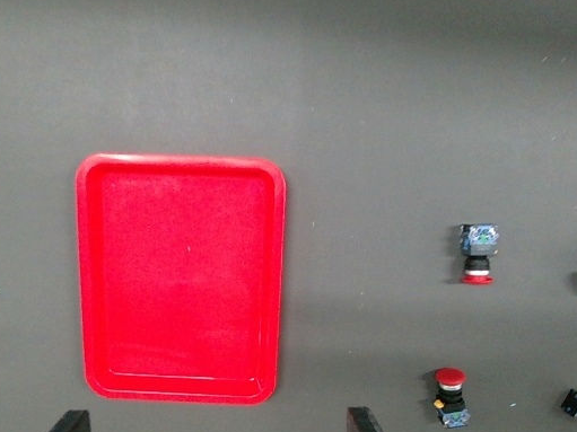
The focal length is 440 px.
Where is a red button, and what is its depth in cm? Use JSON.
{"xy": [449, 377], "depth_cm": 60.1}
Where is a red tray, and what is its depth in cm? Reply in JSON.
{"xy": [181, 232], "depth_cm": 58.8}
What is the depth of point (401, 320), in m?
0.608
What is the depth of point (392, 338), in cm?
61.4
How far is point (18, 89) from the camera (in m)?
0.556
